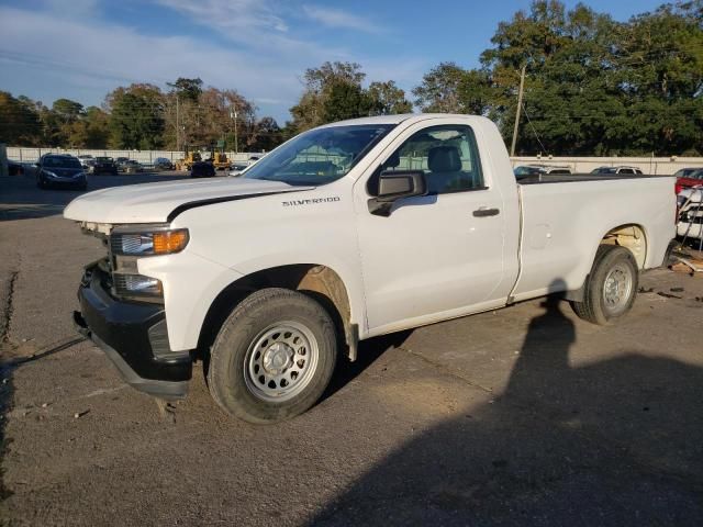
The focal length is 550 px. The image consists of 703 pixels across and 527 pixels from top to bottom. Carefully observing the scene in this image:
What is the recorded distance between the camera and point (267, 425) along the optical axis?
361 cm

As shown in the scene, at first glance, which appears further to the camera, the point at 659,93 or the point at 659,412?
the point at 659,93

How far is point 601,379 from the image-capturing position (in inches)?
172

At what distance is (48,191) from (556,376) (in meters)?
27.4

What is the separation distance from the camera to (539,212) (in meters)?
4.78

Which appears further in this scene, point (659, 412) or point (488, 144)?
point (488, 144)

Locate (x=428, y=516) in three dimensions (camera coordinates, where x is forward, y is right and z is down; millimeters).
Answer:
(2688, 377, 1233)

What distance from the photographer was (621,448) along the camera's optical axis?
3.33 m

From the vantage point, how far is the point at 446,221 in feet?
13.7

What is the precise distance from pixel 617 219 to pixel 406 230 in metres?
2.74

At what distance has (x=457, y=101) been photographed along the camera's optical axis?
183 feet

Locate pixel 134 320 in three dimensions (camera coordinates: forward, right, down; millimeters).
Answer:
(3123, -1228, 320)

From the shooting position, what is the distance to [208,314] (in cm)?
344

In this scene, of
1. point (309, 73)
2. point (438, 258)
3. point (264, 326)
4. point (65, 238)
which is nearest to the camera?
point (264, 326)

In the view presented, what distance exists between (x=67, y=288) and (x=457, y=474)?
6.04 meters

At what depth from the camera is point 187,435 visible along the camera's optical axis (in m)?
3.50

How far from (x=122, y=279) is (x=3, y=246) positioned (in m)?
9.16

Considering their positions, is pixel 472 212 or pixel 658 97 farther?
pixel 658 97

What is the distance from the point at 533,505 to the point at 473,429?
0.80 meters

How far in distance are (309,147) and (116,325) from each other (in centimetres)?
218

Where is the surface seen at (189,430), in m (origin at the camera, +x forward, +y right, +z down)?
(3.55, -1.04, 1.08)

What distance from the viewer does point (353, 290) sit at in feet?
12.3

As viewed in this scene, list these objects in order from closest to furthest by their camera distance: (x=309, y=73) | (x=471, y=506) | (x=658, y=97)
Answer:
(x=471, y=506) → (x=658, y=97) → (x=309, y=73)
